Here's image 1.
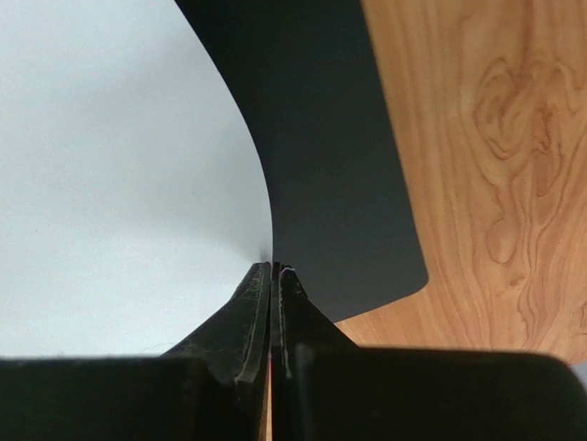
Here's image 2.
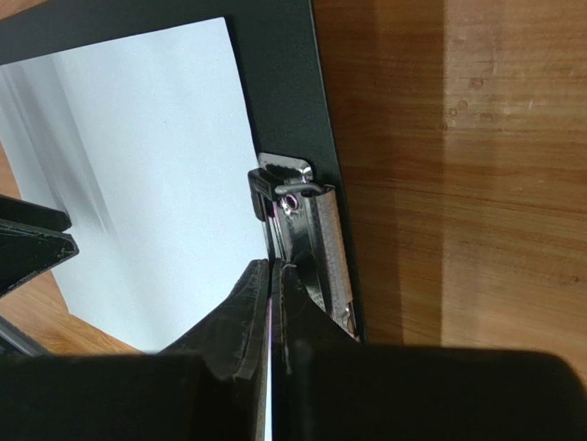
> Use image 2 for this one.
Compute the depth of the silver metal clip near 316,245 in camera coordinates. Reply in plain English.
Estimated at 14.7 centimeters.
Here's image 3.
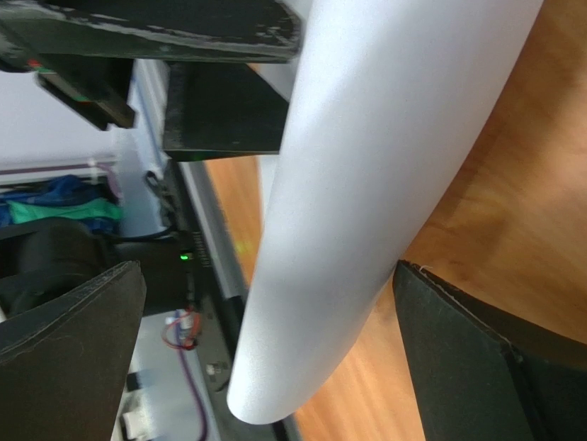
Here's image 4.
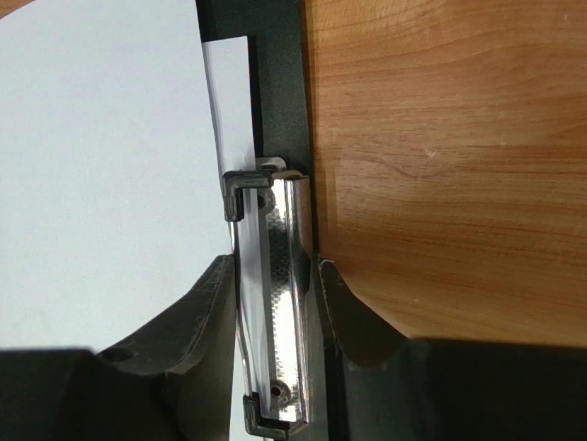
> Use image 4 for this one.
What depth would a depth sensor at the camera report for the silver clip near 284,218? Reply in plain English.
Its depth is about 14.5 centimeters.
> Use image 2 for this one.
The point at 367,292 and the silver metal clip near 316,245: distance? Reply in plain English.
The distance is about 4.2 centimeters.
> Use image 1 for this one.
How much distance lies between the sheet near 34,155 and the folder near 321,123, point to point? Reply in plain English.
That's roughly 7.5 centimeters.
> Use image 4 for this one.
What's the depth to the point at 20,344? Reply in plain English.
The camera is 26.4 centimeters from the point at 20,344.
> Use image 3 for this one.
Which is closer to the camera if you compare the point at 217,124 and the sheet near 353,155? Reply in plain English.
The sheet near 353,155 is closer to the camera.
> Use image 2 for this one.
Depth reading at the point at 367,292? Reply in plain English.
Somewhere near 17.7 centimeters.
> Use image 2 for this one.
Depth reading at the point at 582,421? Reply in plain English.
3.2 centimeters from the camera.
